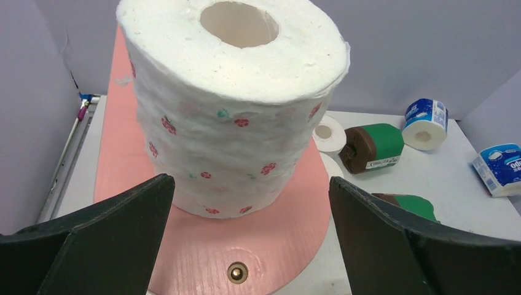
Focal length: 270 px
Operator: What length does the roll located at 424,132 have? I need it in centimeters. Answer in a sentence.
Robot: It comes to about 14 cm.
Operator: From this vantage point, how far off is the roll located at 424,132? I need it in centimeters. Tell me briefly.
Robot: About 73 cm.
